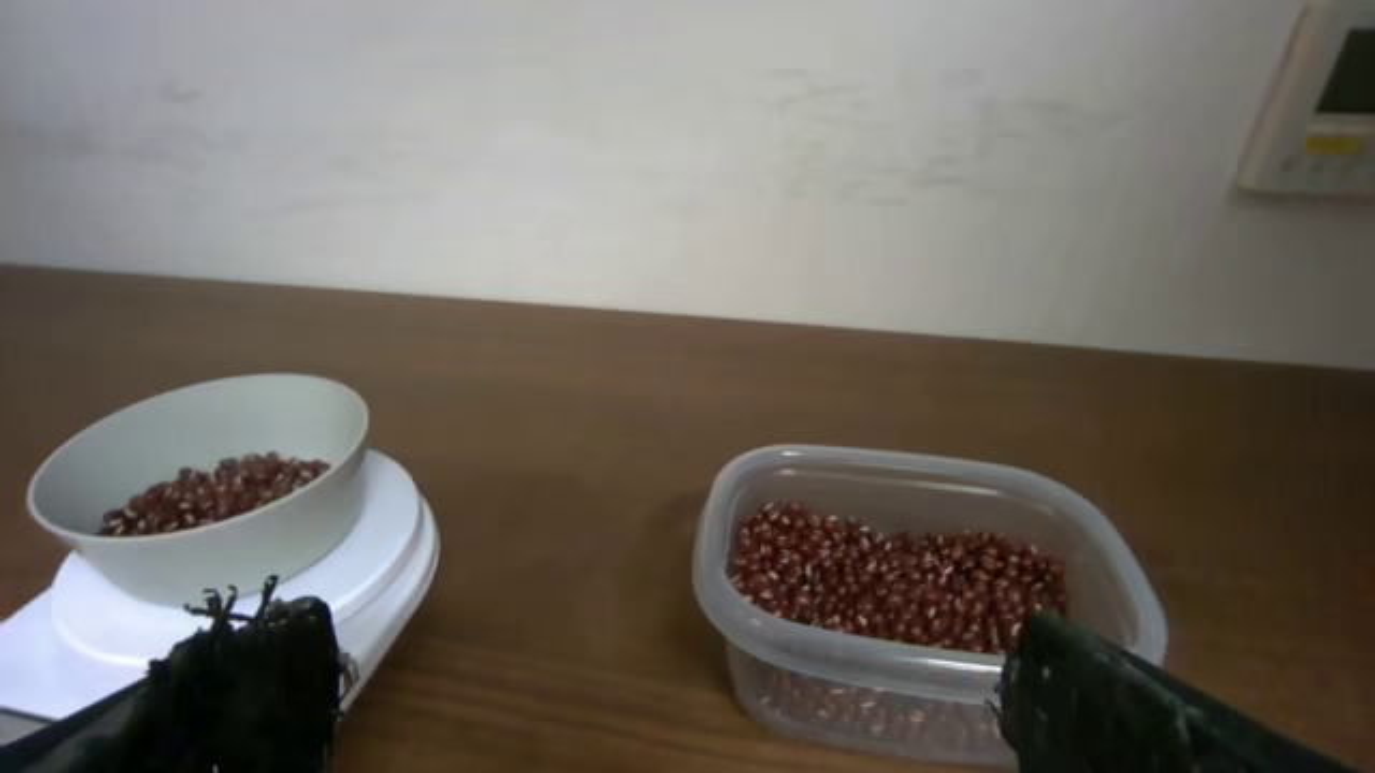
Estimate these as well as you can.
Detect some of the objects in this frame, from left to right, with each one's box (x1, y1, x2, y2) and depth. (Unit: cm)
white kitchen scale: [0, 451, 440, 726]; 26.0 cm
white bowl: [28, 374, 370, 606]; 30.2 cm
clear plastic container: [694, 447, 1167, 767]; 23.9 cm
white wall control panel: [1238, 0, 1375, 198]; 48.5 cm

